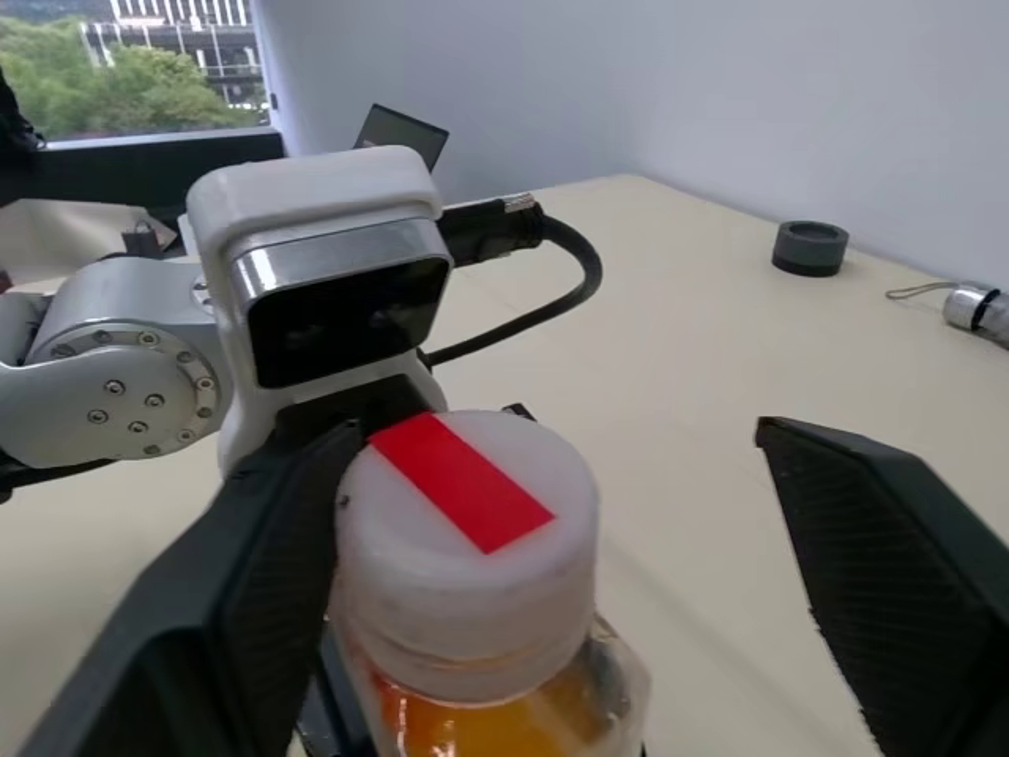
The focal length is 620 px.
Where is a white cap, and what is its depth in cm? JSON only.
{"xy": [464, 623], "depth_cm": 8.4}
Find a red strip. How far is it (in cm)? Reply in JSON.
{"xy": [467, 488], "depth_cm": 9.5}
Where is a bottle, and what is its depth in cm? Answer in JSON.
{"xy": [481, 653], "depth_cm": 8.6}
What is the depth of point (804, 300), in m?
0.55
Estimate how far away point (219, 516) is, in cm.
6.9
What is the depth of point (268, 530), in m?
0.07
